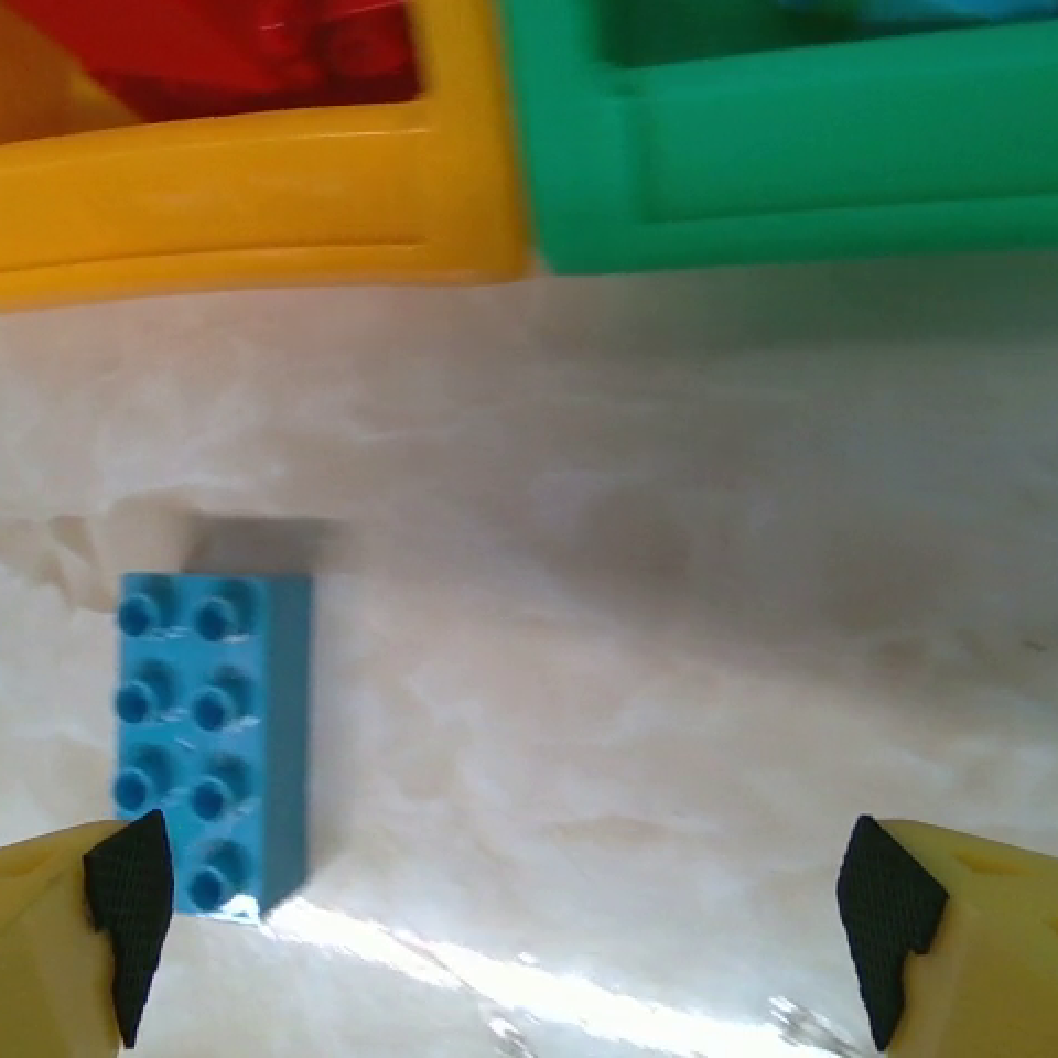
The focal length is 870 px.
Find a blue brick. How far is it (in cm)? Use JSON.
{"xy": [214, 739], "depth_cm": 15.9}
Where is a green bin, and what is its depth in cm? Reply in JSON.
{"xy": [849, 155], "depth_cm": 11.4}
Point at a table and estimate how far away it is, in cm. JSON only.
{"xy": [717, 574], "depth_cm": 15.6}
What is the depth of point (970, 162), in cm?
11.2
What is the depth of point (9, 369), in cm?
19.5
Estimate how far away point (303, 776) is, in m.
0.172
